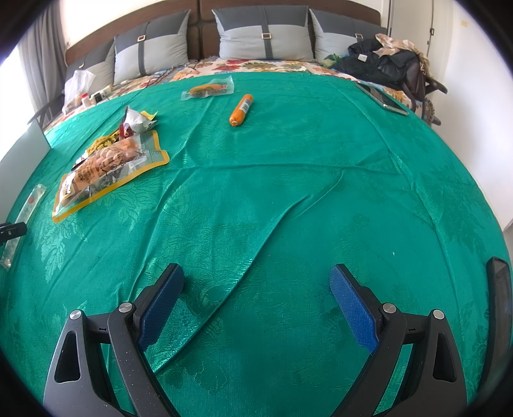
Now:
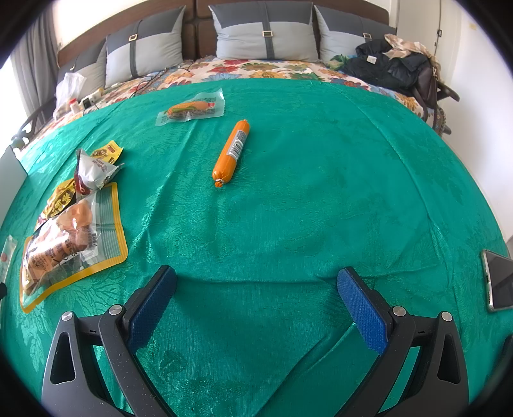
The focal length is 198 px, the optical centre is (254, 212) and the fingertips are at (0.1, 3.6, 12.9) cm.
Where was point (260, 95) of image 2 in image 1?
[260, 82]
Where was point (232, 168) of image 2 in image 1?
[242, 117]
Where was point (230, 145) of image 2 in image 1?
[240, 105]
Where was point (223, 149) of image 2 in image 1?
[236, 107]
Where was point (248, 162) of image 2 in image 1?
[253, 117]
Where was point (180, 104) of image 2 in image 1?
[200, 86]
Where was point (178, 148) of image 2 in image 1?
[201, 111]
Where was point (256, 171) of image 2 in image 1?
[259, 120]
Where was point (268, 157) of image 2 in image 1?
[266, 114]
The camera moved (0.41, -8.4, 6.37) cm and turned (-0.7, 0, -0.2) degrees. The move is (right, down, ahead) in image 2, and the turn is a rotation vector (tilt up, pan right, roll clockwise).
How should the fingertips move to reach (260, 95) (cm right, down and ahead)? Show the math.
In image 1: (260, 82)
Lens distortion: too large to triangulate
Depth ≈ 27.5 cm
Right of the camera ≈ 1.0 cm
Down from the camera ≈ -18.6 cm
Offset = (right, down, depth) − fingertips = (1.0, -18.6, 27.5) − (0.1, 3.6, 12.9) = (0.9, -22.2, 14.6) cm
Between the fingers? no
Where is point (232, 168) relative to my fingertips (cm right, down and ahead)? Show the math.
In image 1: (242, 117)
Lens distortion: too large to triangulate
Depth ≈ 15.5 cm
Right of the camera = (x − centre x) × depth / focal length = (232 − 254) × 15.5 / 198 = -1.7 cm
Down from the camera = (y − centre y) × depth / focal length = (168 − 212) × 15.5 / 198 = -3.4 cm
Offset = (right, down, depth) − fingertips = (-1.7, -3.4, 15.5) − (0.1, 3.6, 12.9) = (-1.8, -7.0, 2.6) cm
Between the fingers? no
